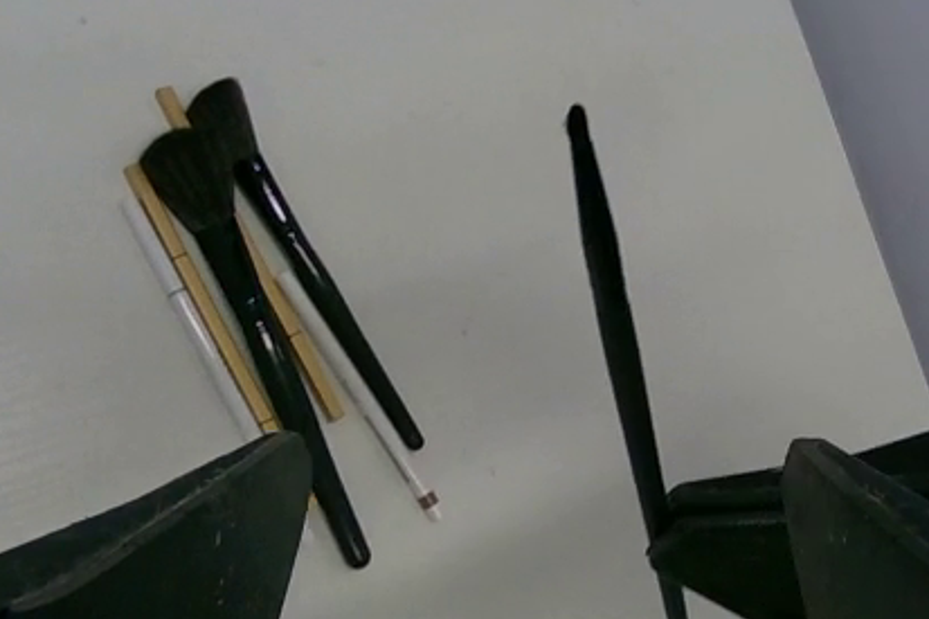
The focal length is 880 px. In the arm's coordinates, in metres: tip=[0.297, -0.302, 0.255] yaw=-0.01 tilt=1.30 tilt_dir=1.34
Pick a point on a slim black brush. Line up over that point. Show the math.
Slim black brush: pixel (219, 109)
Spot straight below the gripper: (157, 561)
Offset right in the image ≈ -0.011 m, after correcting for the viewing angle (in raw pixels, the point is right of the landing spot)
Offset up in the image ≈ 0.177 m
Image right, in the arm's axes = (cos(yaw), sin(yaw)) = (cos(-0.01), sin(-0.01)) = (1.000, -0.010)
Image up, in the arm's axes = (-sin(yaw), cos(yaw)) = (0.010, 1.000)
Move = offset right * image right + offset up * image up = -0.011 * (1.000, -0.010) + 0.177 * (0.010, 1.000) = (-0.009, 0.177) m
Goal = tip + move = (0.297, -0.302) + (-0.009, 0.177) = (0.288, -0.125) m
Length of the move = sqrt((-0.009)^2 + 0.177^2) = 0.177 m
Lined up before the move (within 0.02 m)? 0.177 >= 0.02, so no
